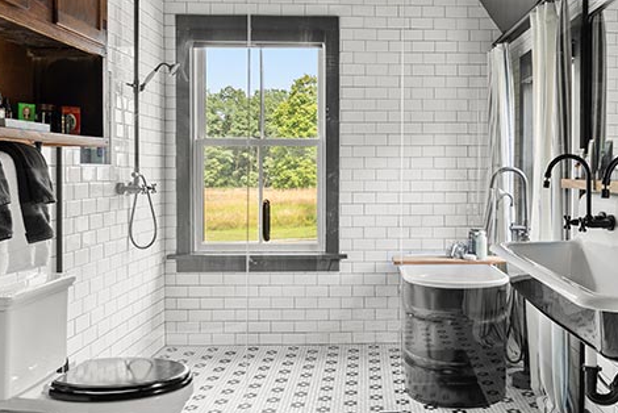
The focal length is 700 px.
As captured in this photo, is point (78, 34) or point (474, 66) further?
point (474, 66)

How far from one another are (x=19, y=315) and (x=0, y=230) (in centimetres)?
39

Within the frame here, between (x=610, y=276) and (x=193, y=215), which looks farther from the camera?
(x=193, y=215)

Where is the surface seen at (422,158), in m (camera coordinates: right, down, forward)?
(0.53, -0.22, 3.23)

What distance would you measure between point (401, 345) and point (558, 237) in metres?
0.88

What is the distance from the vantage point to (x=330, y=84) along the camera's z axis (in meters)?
3.18

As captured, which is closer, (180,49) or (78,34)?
(78,34)

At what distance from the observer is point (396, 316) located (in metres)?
3.24

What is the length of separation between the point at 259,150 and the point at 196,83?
1.33ft

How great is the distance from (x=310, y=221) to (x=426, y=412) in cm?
105

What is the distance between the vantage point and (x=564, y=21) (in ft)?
9.95

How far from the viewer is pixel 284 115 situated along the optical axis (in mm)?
3184

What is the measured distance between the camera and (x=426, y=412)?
10.8ft

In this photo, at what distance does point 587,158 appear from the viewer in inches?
116

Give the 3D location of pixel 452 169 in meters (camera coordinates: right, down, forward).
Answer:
(0.67, -0.18, 3.21)

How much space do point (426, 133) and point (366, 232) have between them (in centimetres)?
54

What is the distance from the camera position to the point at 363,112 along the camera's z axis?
3.22 meters

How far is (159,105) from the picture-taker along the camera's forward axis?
3.22 m

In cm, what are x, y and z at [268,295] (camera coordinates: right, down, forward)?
(-18, 41, 326)

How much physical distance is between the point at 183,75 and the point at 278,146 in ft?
1.71

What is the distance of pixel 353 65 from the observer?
3178 millimetres
